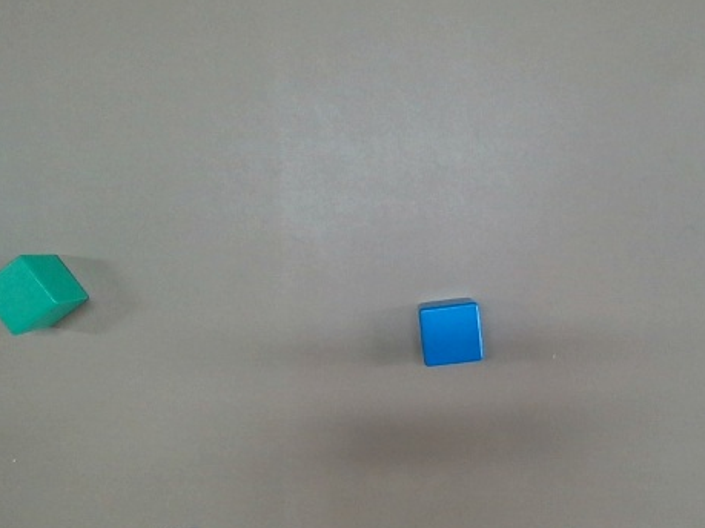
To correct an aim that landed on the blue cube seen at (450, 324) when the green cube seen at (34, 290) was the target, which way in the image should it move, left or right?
Left

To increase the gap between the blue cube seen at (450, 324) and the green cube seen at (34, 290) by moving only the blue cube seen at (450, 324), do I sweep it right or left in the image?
Right

